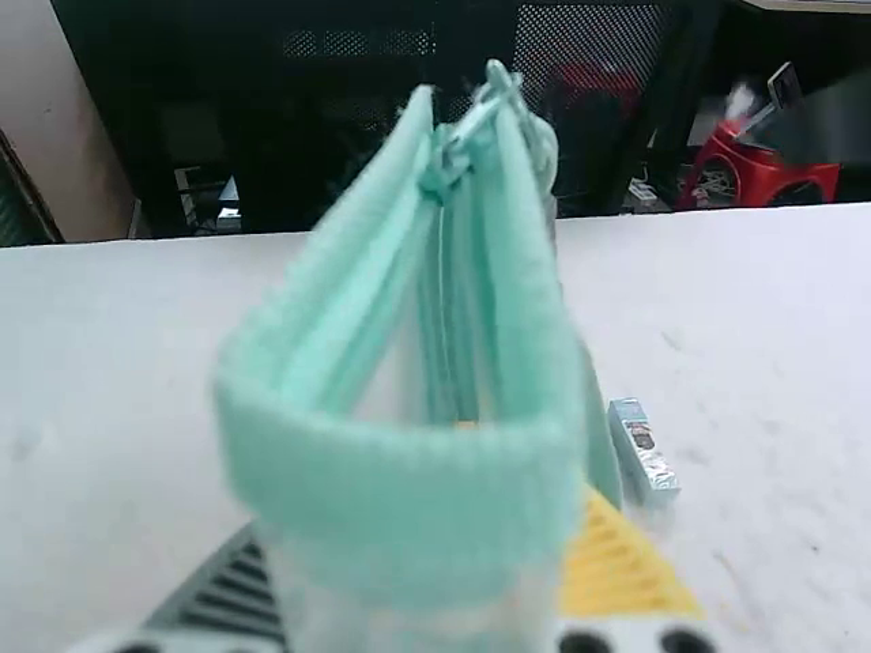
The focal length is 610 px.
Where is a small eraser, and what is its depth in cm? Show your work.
Location: (651, 475)
Edges: (613, 400), (663, 501)
Span in the image = √((663 - 613)² + (501 - 400)²) = 113 px
True span ≈ 5.9 cm
Depth = focal length × true span / span in the image = 610 × 5.9 / 113 = 31.8 cm
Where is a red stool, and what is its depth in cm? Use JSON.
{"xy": [757, 169], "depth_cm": 142.0}
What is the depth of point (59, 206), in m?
1.065
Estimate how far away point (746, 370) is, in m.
0.386
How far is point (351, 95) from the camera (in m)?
0.595
